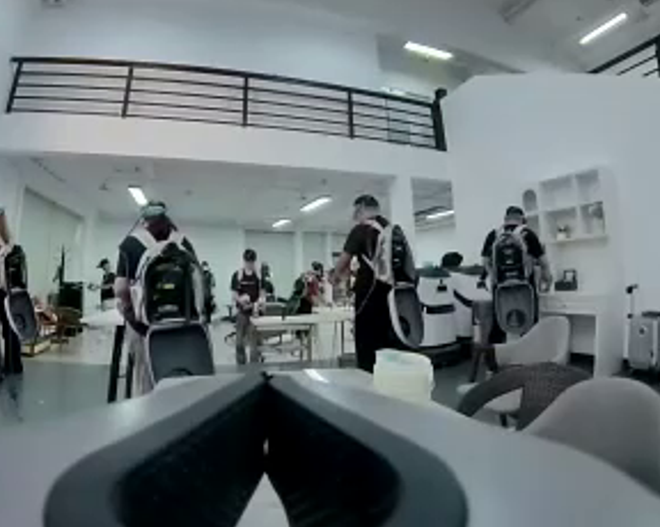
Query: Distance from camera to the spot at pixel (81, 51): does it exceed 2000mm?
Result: Yes.
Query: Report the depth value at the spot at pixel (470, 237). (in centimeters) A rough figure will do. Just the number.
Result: 448
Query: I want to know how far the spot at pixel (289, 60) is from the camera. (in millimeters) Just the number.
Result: 4305
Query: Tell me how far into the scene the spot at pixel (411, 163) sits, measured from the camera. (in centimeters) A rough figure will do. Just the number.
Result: 470
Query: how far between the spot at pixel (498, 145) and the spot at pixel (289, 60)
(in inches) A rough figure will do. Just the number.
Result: 118
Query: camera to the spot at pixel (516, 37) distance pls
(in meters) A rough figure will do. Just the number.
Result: 5.98
